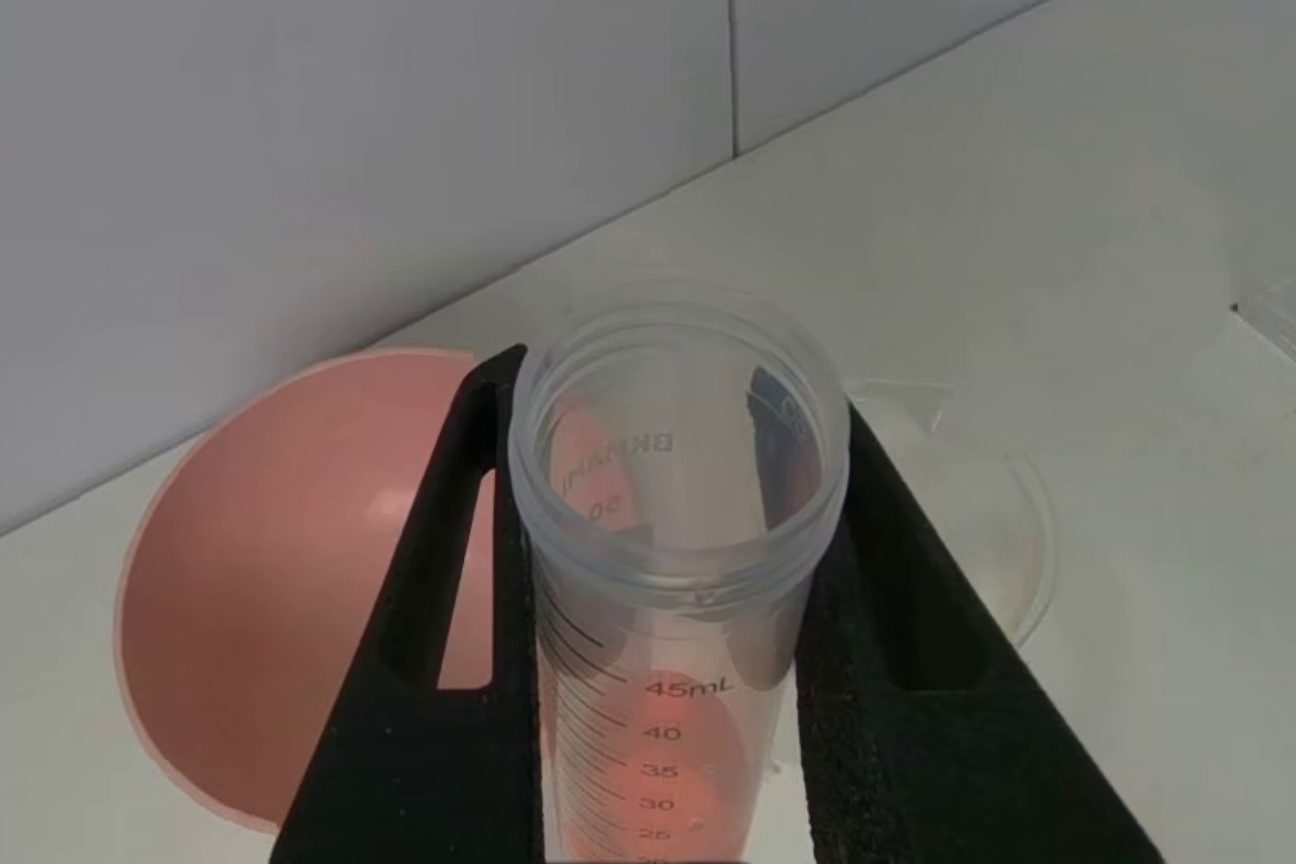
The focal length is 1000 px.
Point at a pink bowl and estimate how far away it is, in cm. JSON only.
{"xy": [260, 548], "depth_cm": 33.8}
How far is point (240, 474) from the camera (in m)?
0.329
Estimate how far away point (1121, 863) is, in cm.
6.3
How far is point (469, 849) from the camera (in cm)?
6.6
